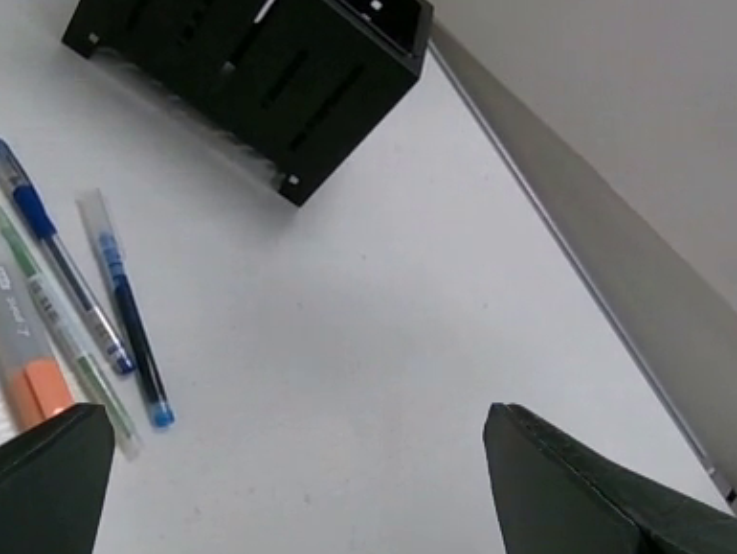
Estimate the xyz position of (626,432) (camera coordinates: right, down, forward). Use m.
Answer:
(0.221, 0.133, 0.644)

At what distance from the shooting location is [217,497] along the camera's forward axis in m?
0.360

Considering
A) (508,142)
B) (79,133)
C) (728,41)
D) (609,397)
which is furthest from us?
(508,142)

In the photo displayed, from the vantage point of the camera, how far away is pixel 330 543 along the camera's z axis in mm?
387

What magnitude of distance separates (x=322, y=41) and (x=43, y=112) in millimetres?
167

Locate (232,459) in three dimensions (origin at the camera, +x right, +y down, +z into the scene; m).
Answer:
(-0.070, 0.094, 0.379)

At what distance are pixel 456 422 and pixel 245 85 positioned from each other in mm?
259

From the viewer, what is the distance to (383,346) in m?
0.506

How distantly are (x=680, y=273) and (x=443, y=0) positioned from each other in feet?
1.288

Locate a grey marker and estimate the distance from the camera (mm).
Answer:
(14, 323), 336 mm

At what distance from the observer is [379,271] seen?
551 millimetres

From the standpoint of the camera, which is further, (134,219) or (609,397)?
(609,397)

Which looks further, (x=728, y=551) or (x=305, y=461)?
(x=305, y=461)

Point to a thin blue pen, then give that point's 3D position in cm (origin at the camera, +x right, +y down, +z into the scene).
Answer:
[127, 309], at (-12.5, 1.7, 38.2)

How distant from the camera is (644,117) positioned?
767 mm

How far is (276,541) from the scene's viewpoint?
0.367 metres

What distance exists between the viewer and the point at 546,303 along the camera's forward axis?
2.240 feet

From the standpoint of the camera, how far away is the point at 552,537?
0.106 metres

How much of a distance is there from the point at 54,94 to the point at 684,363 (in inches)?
25.01
